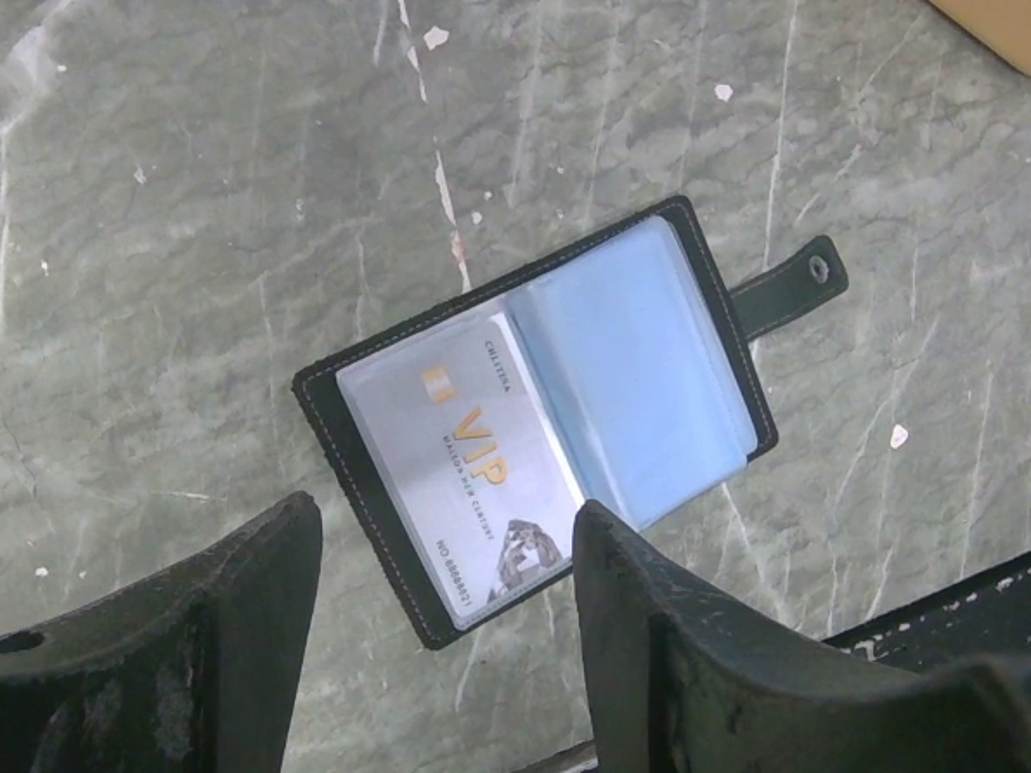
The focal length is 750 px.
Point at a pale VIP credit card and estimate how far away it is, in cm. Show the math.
Position in the image: (465, 449)
Opposite edges: (415, 336), (530, 585)
Size in pixels = √((530 − 415)² + (585 − 336)²) = 274 px
True size ≈ 9.3 cm
Depth = focal length × true size ÷ size in pixels = 750 × 9.3 ÷ 274 = 25.5 cm
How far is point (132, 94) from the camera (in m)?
0.221
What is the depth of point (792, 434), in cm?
29.8
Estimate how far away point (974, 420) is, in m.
0.327
